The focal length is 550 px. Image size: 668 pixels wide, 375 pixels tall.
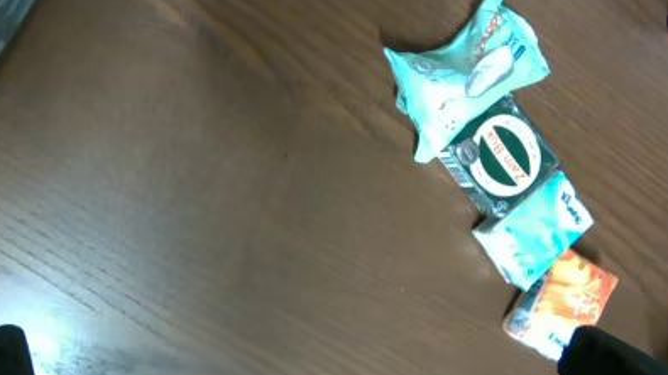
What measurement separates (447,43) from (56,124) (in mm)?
267

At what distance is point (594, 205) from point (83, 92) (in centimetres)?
37.9

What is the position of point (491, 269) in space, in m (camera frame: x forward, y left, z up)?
(0.413, -0.113, -0.059)

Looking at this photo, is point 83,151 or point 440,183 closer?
point 83,151

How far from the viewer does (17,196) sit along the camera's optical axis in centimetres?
31.2

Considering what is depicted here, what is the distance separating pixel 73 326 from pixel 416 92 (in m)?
0.261

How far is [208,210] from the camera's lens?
34.8cm

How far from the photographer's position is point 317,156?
0.368 m

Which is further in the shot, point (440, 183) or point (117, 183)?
point (440, 183)

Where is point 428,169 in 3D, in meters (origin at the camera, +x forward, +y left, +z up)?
(0.394, -0.066, 0.013)

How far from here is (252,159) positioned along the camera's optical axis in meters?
0.355

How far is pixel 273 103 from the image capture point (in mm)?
358

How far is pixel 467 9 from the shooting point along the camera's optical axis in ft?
1.310

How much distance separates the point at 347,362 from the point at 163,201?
0.544ft

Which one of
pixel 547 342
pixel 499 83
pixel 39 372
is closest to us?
pixel 39 372

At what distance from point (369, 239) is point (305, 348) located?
0.085 m

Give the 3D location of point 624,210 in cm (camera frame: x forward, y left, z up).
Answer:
(44.9, -22.7, -1.7)

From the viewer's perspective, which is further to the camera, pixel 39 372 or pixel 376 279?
pixel 376 279

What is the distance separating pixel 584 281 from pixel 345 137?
0.198m

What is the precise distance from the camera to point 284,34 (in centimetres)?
35.8

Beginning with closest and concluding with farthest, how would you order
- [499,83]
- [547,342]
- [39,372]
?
[39,372], [499,83], [547,342]

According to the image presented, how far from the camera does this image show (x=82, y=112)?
321 mm

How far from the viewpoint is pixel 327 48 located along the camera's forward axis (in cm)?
36.8
